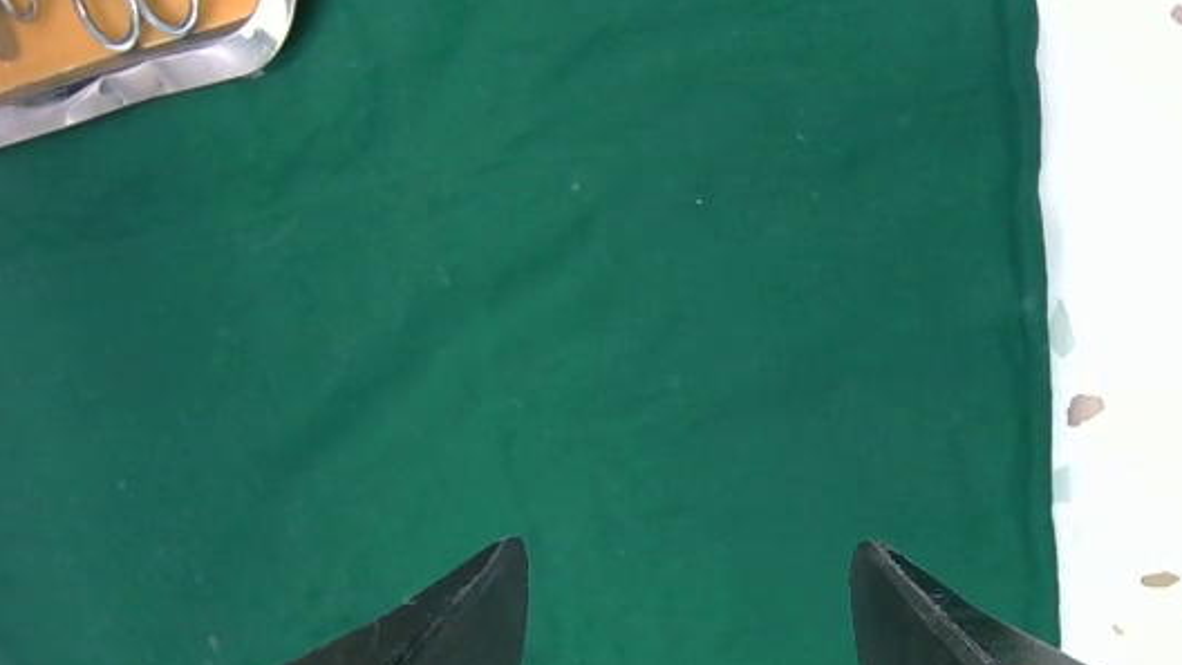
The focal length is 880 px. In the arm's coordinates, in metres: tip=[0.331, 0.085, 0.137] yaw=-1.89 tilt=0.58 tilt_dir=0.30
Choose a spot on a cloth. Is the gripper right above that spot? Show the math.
Cloth: pixel (612, 240)
Going straight down, the gripper lands at: (843, 358)
Error right in the image: about -0.072 m
Error up in the image: about 0.030 m
Image right, in the arm's axes = (cos(yaw), sin(yaw)) = (cos(-1.89), sin(-1.89)) = (-0.314, -0.949)
Image up, in the arm's axes = (-sin(yaw), cos(yaw)) = (0.949, -0.314)
Move = error right * image right + error up * image up = -0.072 * (-0.314, -0.949) + 0.030 * (0.949, -0.314) = (0.051, 0.059) m
New position = tip + move = (0.331, 0.085) + (0.051, 0.059) = (0.382, 0.144) m
Distance to move = sqrt(0.051^2 + 0.059^2) = 0.078 m
Lined up (within 0.02 m)? 0.078 >= 0.02, so no
